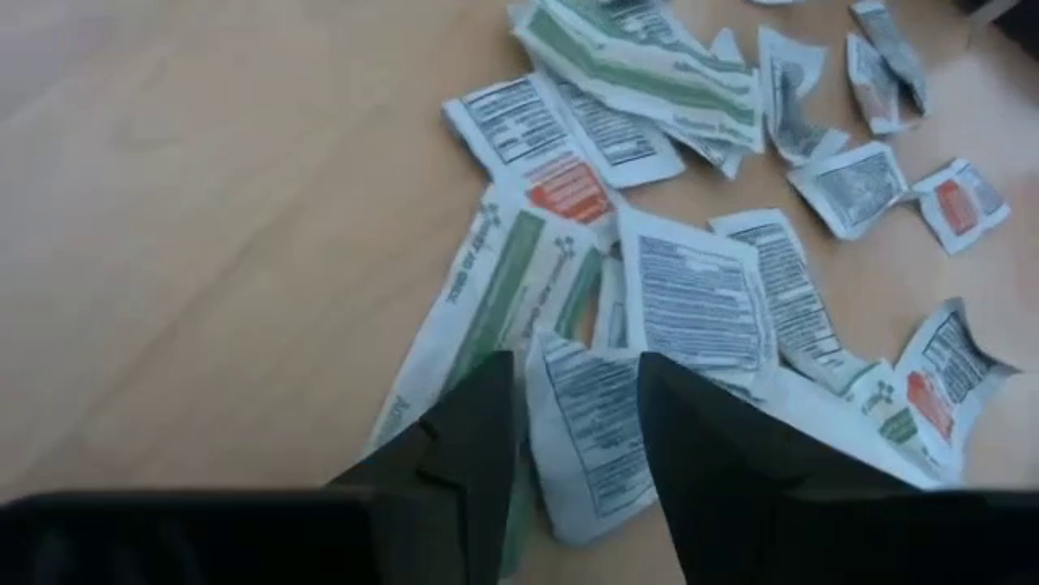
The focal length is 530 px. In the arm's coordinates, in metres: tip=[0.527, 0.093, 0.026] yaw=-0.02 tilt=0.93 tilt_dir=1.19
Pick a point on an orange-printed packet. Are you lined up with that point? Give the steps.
Orange-printed packet: at (507, 121)
Where the gripper would land if lowered straight down: (554, 393)
Offset right in the picture: about -0.014 m
Offset up in the picture: about 0.071 m
Picture right, in the arm's axes = (cos(yaw), sin(yaw)) = (cos(-0.02), sin(-0.02)) = (1.000, -0.020)
Picture up, in the arm's axes = (-sin(yaw), cos(yaw)) = (0.020, 1.000)
Move = offset right * picture right + offset up * picture up = -0.014 * (1.000, -0.020) + 0.071 * (0.020, 1.000) = (-0.013, 0.071) m
Goal = tip + move = (0.527, 0.093) + (-0.013, 0.071) = (0.514, 0.164) m
Distance to move = sqrt((-0.013)^2 + 0.071^2) = 0.072 m
Lined up (within 0.02 m)? 0.072 >= 0.02, so no
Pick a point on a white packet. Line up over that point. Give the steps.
White packet: at (849, 184)
Where the gripper would land if lowered straight down: (554, 393)
Offset right in the picture: about 0.118 m
Offset up in the picture: about 0.091 m
Picture right, in the arm's axes = (cos(yaw), sin(yaw)) = (cos(-0.02), sin(-0.02)) = (1.000, -0.020)
Picture up, in the arm's axes = (-sin(yaw), cos(yaw)) = (0.020, 1.000)
Move = offset right * picture right + offset up * picture up = 0.118 * (1.000, -0.020) + 0.091 * (0.020, 1.000) = (0.120, 0.089) m
Goal = tip + move = (0.527, 0.093) + (0.120, 0.089) = (0.647, 0.182) m
Distance to move = sqrt(0.120^2 + 0.089^2) = 0.149 m
Lined up already (within 0.02 m)? 0.149 >= 0.02, so no
